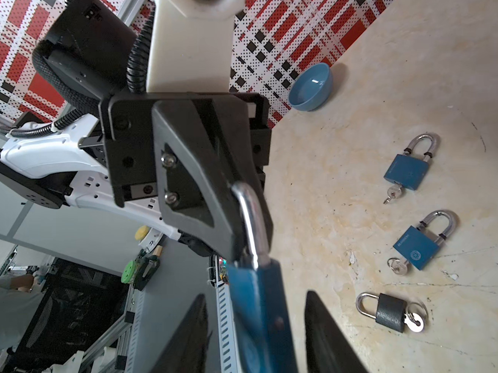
Input: How far is it, along the gripper's heading, from the fingertips to the blue metal padlock at (415,246)?
Output: The axial distance from the jaws to the blue metal padlock at (415,246) is 16.5 cm.
Input: How far do the fingertips need to slide left or right to match up with the blue metal padlock at (415,246)?
Output: Taken left-right from the claw, the blue metal padlock at (415,246) is located 19.6 cm right.
